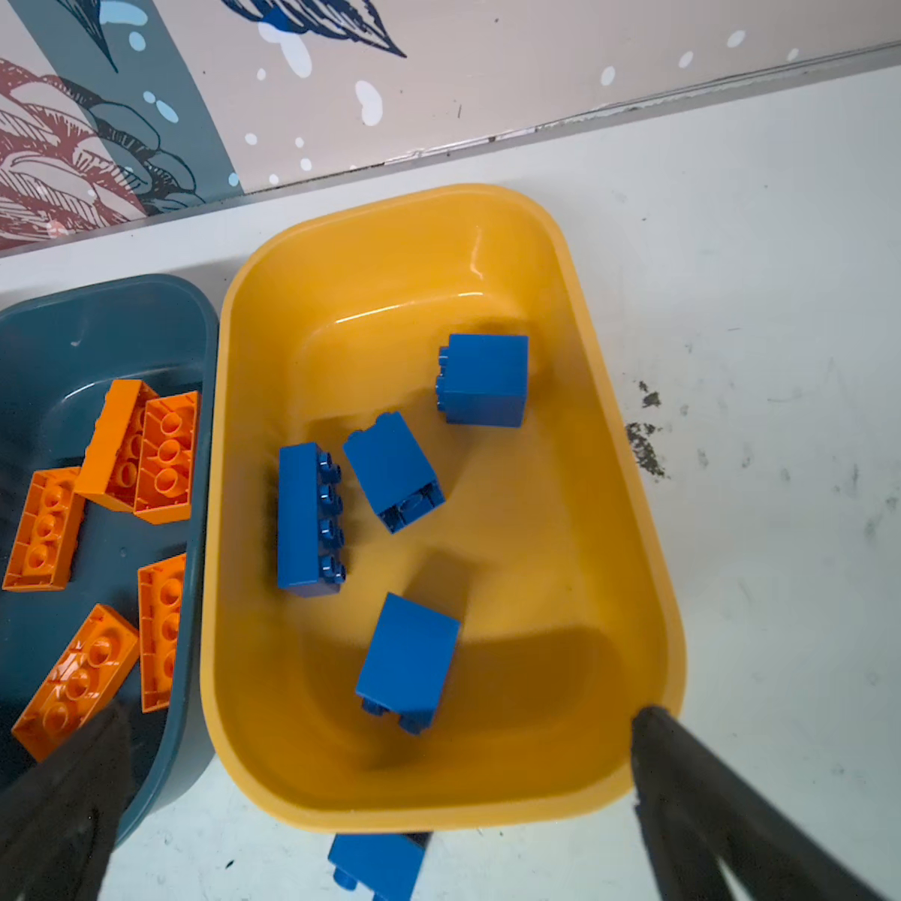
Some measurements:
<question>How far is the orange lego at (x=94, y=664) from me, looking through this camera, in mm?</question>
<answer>About 244 millimeters</answer>
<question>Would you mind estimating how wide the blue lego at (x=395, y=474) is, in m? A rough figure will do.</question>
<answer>About 0.03 meters</answer>
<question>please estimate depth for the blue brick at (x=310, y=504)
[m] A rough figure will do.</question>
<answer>About 0.23 meters</answer>
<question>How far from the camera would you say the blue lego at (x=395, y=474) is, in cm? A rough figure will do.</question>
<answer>About 23 centimeters</answer>
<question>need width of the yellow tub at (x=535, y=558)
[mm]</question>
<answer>About 163 millimeters</answer>
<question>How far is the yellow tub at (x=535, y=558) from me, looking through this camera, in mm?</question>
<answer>About 234 millimeters</answer>
